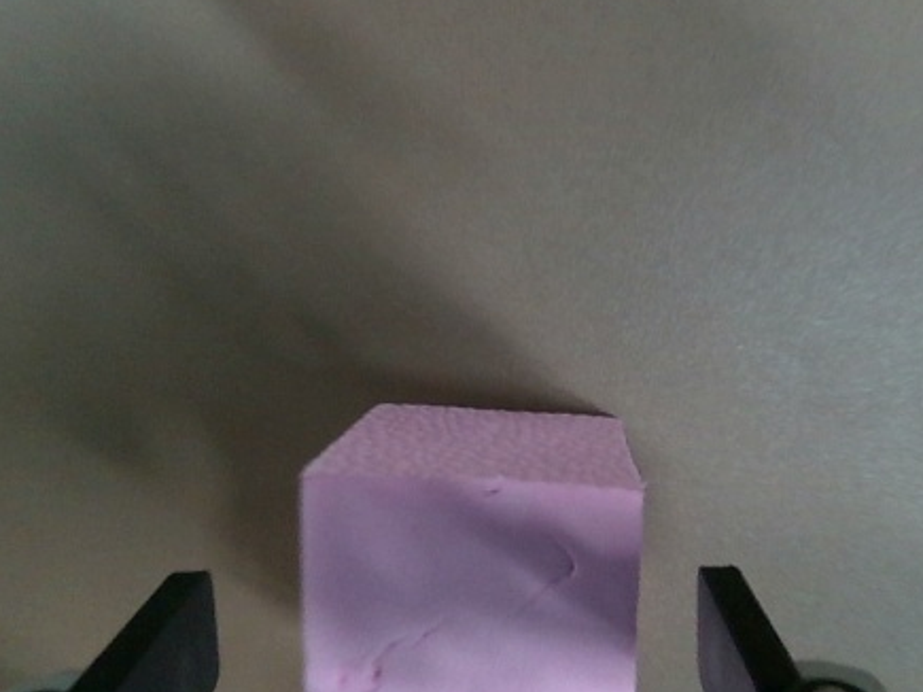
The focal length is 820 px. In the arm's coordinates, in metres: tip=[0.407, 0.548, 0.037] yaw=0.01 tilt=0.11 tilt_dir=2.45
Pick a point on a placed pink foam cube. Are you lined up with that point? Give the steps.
Placed pink foam cube: at (472, 538)
Going straight down, the gripper lands at: (458, 580)
Gap right in the image: about 0.006 m
Gap up in the image: about 0.016 m
Image right, in the arm's axes = (cos(yaw), sin(yaw)) = (cos(0.01), sin(0.01)) = (1.000, 0.010)
Image up, in the arm's axes = (-sin(yaw), cos(yaw)) = (-0.010, 1.000)
Move = gap right * image right + gap up * image up = 0.006 * (1.000, 0.010) + 0.016 * (-0.010, 1.000) = (0.006, 0.016) m
Target = tip + move = (0.407, 0.548) + (0.006, 0.016) = (0.413, 0.564) m
Distance to move = sqrt(0.006^2 + 0.016^2) = 0.017 m
Lined up (within 0.02 m)? 0.017 < 0.02, so yes
